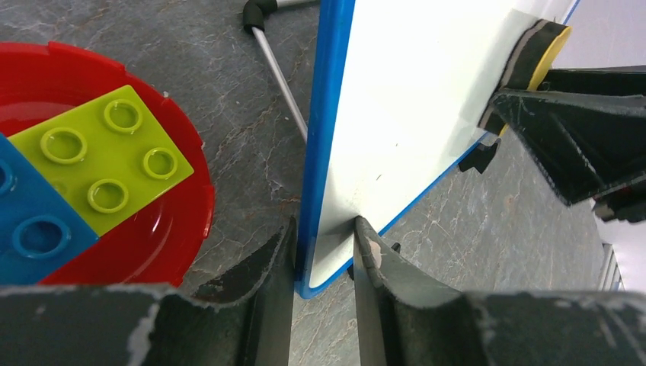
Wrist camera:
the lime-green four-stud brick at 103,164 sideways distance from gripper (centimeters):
left 5.9
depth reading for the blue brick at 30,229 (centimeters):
7.2
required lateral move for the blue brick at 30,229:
left
